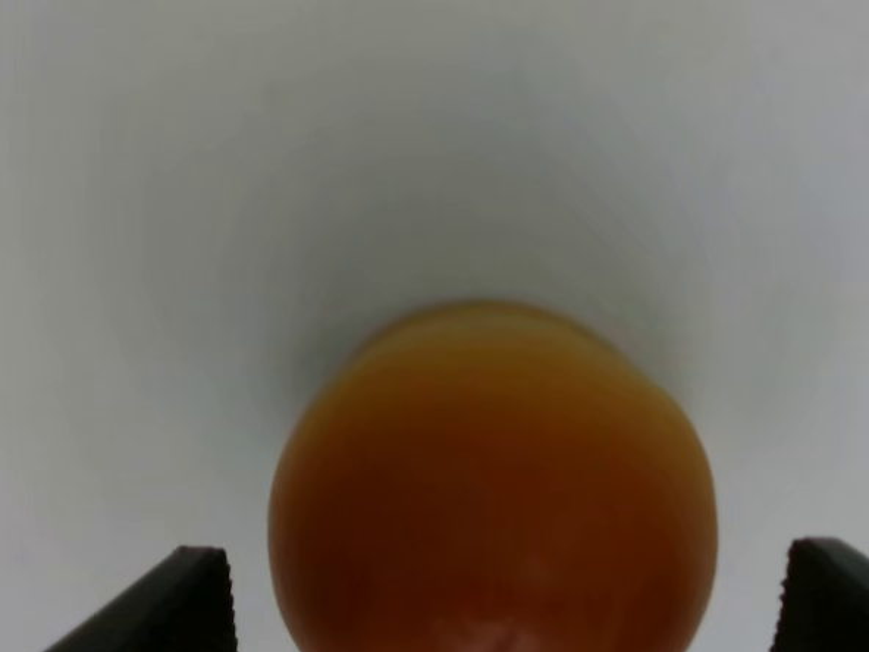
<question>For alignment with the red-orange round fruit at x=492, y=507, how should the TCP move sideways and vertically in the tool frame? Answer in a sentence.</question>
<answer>Aiming the tool tip at the red-orange round fruit at x=492, y=507 without moving forward requires 2 mm left and 14 mm up.</answer>
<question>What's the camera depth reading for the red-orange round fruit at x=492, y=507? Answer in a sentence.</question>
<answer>By my estimate, the red-orange round fruit at x=492, y=507 is 113 mm from the camera.</answer>
